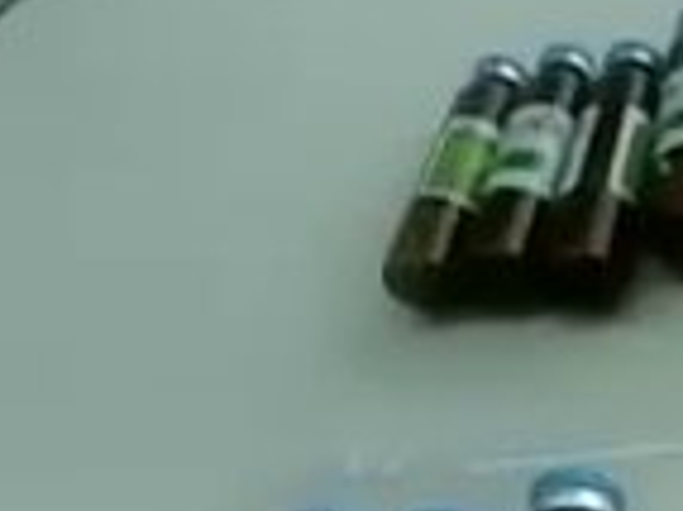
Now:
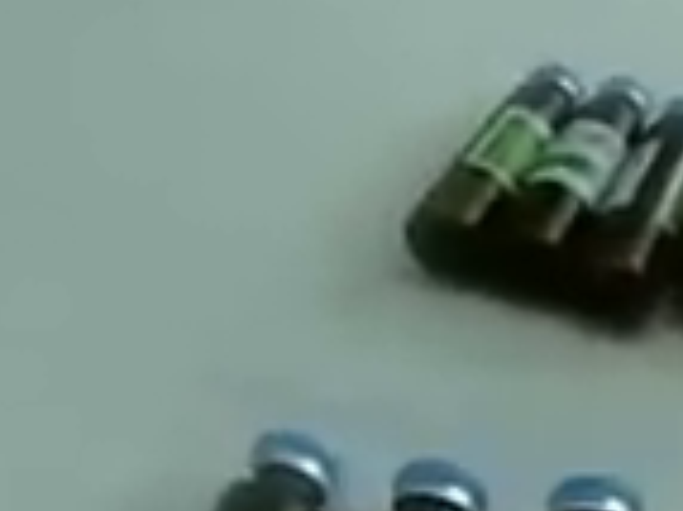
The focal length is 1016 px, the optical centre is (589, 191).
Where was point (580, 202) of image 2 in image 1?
[535, 198]
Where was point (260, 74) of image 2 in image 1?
[239, 160]
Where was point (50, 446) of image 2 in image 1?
out of view
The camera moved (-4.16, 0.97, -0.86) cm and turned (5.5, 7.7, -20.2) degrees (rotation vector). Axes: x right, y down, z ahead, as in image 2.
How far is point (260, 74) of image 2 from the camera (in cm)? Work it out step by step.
Same point in image 1: (239, 160)
Lens distortion: too large to triangulate
Estimated depth ≈ 28.7 cm
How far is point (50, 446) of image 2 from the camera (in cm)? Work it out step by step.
Same point in image 1: out of view, so can't triangulate
Estimated depth ≈ 17.2 cm
